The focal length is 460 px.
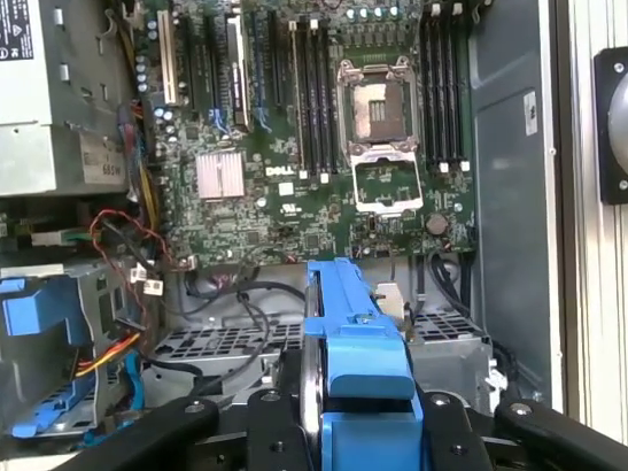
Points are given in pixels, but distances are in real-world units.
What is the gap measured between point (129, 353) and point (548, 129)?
1.166 ft

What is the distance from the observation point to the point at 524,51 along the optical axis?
1.097 ft

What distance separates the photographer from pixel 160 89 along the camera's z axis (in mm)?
434

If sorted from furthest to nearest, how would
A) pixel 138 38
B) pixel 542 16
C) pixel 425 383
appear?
pixel 138 38, pixel 425 383, pixel 542 16

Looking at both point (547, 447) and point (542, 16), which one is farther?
point (542, 16)

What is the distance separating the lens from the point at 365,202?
45.2 cm

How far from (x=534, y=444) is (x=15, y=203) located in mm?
365

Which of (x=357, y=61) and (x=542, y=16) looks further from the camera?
(x=357, y=61)

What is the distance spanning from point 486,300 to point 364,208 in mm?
159

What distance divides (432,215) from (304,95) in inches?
6.75

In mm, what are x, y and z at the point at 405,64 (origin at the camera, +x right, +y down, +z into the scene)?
(89, -166, 441)

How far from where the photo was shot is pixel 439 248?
1.520 feet

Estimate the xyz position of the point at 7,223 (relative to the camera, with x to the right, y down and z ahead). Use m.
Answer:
(-0.227, -0.009, 0.329)

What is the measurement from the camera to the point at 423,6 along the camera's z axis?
436 mm

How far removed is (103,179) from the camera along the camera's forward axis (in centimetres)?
37.0

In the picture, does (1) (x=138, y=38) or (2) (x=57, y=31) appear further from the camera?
(1) (x=138, y=38)

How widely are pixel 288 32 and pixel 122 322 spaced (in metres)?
0.301

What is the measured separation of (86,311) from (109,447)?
26.0 centimetres

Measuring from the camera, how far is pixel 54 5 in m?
0.308

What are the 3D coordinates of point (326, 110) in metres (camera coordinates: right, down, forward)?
(0.012, -0.121, 0.439)

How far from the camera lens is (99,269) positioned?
0.345 meters

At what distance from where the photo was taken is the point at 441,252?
465mm

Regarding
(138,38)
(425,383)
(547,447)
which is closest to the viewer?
(547,447)
